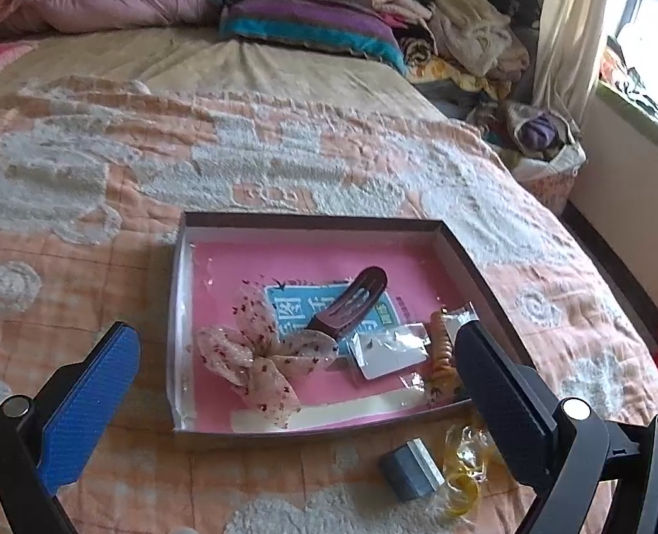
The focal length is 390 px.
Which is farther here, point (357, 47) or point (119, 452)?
point (357, 47)

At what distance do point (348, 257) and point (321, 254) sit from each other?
30 millimetres

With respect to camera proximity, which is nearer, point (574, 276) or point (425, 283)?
point (425, 283)

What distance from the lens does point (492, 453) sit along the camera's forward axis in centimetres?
29.3

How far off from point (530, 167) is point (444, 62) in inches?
24.28

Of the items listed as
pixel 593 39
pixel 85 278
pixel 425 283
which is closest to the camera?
pixel 85 278

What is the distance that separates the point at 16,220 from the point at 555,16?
209.7cm

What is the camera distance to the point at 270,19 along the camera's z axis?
3.229 feet

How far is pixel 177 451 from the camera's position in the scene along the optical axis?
23.5 cm

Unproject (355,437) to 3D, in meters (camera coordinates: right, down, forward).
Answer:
(0.022, 0.131, 0.278)

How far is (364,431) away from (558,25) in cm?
197.2

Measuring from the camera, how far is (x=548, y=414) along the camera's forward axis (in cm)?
7.1

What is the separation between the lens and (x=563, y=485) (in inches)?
2.01

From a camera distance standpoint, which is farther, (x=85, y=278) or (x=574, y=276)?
(x=574, y=276)

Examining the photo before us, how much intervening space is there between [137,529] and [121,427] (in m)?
0.078

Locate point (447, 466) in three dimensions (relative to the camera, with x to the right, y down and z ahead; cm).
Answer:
(9.7, 16.2, 27.3)

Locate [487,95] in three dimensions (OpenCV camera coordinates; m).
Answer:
(0.785, -0.799, 1.632)

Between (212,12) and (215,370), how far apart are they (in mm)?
1221

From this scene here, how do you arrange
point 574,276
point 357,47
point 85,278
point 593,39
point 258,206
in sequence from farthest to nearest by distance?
point 593,39 → point 357,47 → point 574,276 → point 258,206 → point 85,278

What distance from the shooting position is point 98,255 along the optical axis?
332mm

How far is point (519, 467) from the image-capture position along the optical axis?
7.1cm

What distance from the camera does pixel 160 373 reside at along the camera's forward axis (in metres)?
0.274

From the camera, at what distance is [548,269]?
50.4 centimetres
